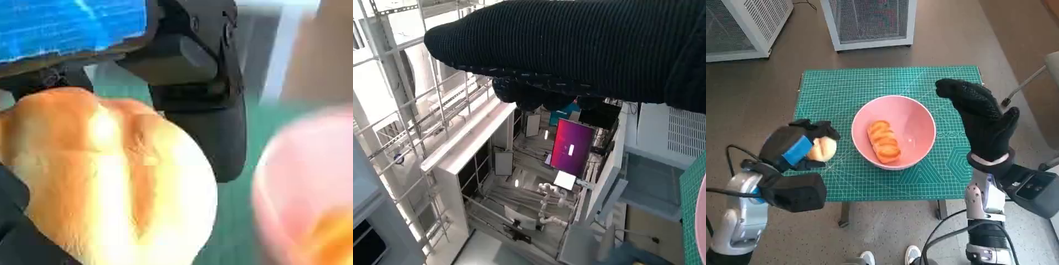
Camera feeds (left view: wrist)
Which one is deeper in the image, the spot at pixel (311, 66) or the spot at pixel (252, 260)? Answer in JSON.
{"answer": "spot at pixel (311, 66)"}
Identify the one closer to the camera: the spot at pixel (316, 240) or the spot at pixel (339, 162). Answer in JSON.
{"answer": "spot at pixel (316, 240)"}
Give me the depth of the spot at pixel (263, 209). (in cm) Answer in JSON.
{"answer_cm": 20.3}
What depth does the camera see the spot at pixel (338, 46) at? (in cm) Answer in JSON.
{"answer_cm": 258.3}
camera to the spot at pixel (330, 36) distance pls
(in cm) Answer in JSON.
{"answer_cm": 270.3}
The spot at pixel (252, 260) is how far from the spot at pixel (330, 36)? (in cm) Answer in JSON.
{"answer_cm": 258.9}
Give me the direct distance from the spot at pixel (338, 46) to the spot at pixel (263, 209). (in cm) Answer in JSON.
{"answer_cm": 255.8}
